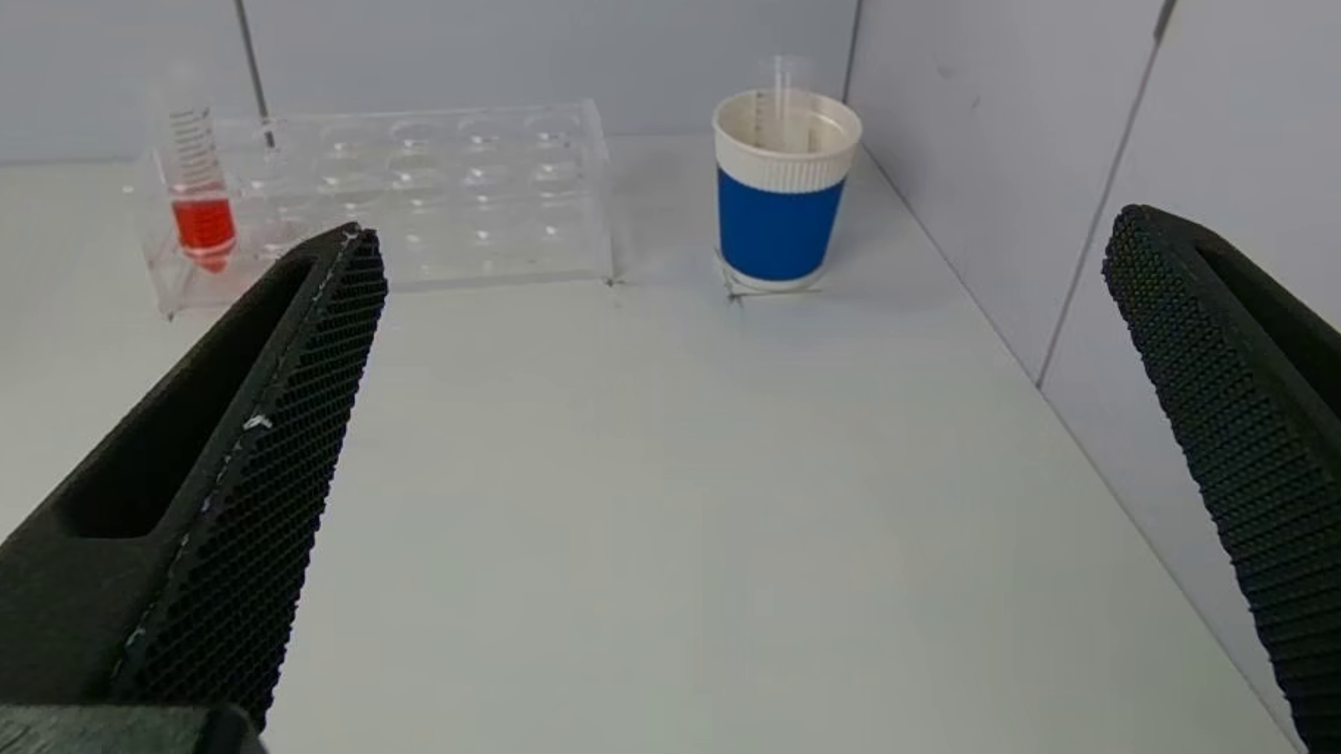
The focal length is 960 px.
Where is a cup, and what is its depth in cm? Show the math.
Pixel: (785, 127)
Edges: (787, 89), (787, 289)
Apparent size = 289 - 89 = 200 px
True size: about 10.9 cm
Depth = focal length * true size / apparent size = 960 * 10.9 / 200 = 52.3 cm
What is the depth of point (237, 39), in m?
0.590
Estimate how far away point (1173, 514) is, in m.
0.379
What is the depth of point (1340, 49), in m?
0.291
